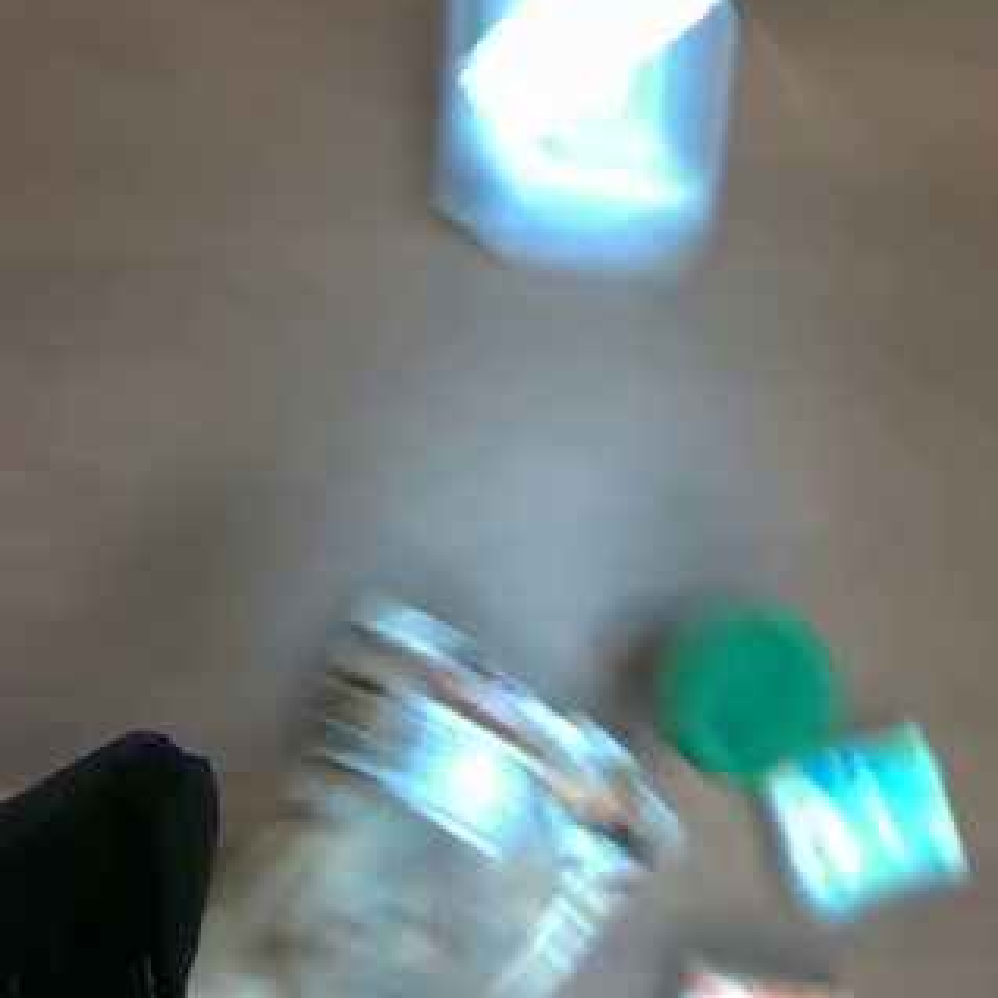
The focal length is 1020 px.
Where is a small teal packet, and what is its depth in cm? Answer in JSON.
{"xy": [867, 830], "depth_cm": 43.3}
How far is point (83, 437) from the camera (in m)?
0.408
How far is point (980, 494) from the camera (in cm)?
51.2
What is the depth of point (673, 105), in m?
0.425
